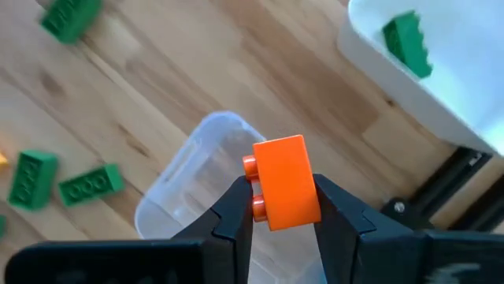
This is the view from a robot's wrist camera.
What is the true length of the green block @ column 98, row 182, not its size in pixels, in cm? 7.0 cm.
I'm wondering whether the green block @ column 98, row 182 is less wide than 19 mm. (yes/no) No.
